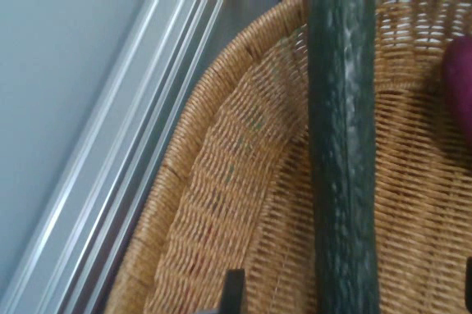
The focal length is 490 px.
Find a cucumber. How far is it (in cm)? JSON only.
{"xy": [344, 206], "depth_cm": 25.9}
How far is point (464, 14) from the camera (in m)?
0.318
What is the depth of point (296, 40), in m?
0.331
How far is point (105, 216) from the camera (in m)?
0.401
